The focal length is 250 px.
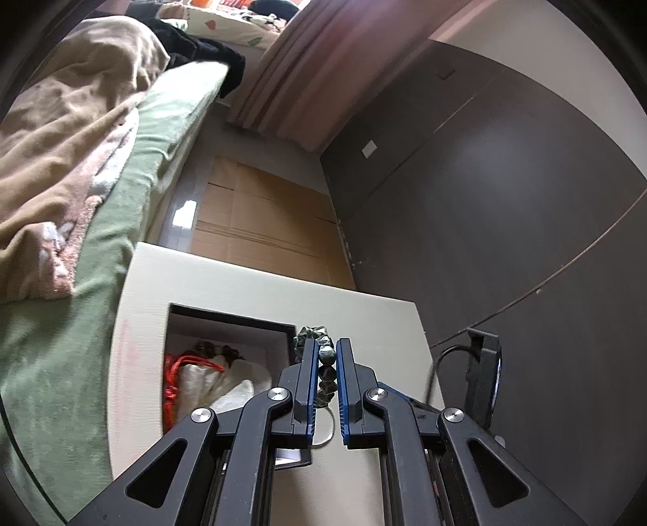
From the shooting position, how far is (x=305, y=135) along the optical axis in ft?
4.498

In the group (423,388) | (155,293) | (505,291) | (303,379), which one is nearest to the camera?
(303,379)

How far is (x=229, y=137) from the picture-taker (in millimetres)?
1144

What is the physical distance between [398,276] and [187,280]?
802mm

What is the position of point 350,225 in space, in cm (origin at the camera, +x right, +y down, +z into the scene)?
(12.5, -27.1, 119.8)

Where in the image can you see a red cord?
(178, 364)

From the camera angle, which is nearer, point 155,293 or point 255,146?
point 155,293

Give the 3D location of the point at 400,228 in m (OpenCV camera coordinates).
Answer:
(0.296, -0.205, 0.937)

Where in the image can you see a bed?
(101, 170)

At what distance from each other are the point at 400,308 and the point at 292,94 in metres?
1.334

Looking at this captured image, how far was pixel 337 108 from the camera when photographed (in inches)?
47.84

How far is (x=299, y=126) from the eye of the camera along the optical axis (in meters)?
1.306

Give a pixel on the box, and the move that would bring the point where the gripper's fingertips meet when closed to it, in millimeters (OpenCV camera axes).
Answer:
[231,322], offset (-71, -4, 46)

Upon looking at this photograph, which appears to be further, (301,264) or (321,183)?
(321,183)

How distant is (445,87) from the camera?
79.0 centimetres

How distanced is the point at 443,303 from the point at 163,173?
0.815m

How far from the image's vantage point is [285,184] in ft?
3.946

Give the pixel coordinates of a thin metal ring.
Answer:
[330,425]

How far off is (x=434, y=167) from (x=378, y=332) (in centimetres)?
79.1

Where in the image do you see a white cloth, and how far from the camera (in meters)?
(239, 395), 0.161 meters

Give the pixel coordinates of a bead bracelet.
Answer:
(326, 360)

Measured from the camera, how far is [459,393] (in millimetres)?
613

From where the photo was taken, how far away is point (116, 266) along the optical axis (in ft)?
0.625
